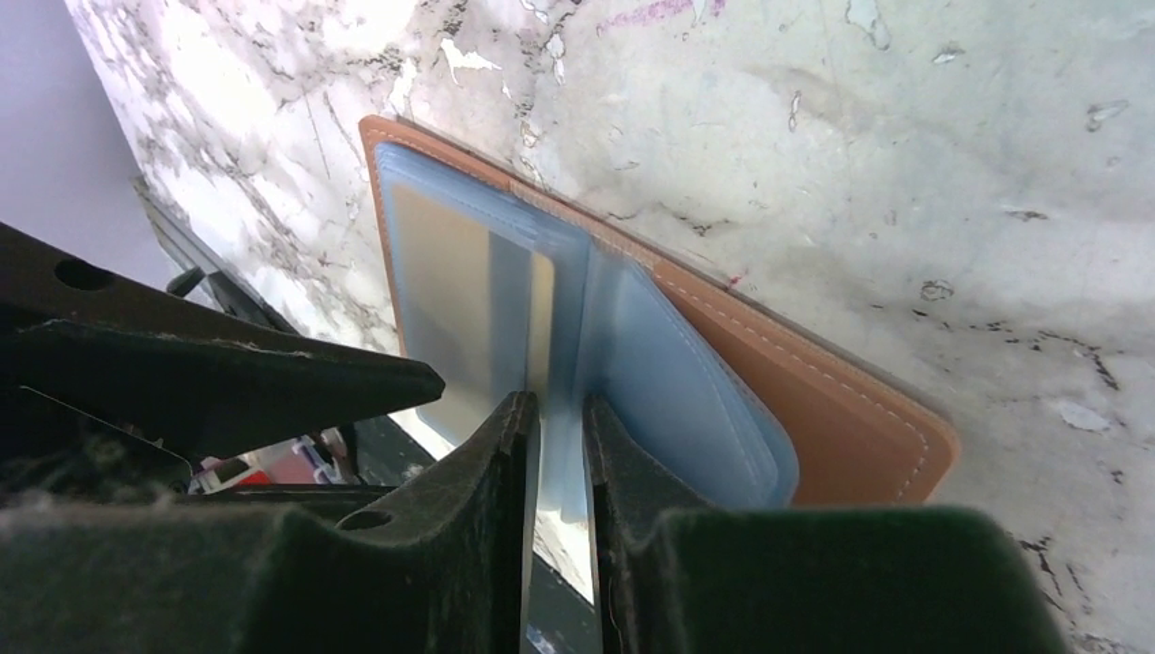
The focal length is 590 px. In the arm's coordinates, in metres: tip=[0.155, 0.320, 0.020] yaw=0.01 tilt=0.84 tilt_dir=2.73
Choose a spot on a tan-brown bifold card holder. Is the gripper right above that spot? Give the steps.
Tan-brown bifold card holder: at (546, 307)
Going straight down, the gripper lands at: (569, 399)
Gap right in the image ~ -0.005 m
Gap up in the image ~ 0.026 m
Image right, in the arm's axes = (cos(yaw), sin(yaw)) = (cos(0.01), sin(0.01)) = (1.000, 0.010)
Image up, in the arm's axes = (-sin(yaw), cos(yaw)) = (-0.010, 1.000)
Move = gap right * image right + gap up * image up = -0.005 * (1.000, 0.010) + 0.026 * (-0.010, 1.000) = (-0.005, 0.026) m
Target = tip + move = (0.155, 0.320) + (-0.005, 0.026) = (0.150, 0.346) m
Length of the move = sqrt((-0.005)**2 + 0.026**2) = 0.026 m
Lined up (within 0.02 m)? 0.026 >= 0.02, so no
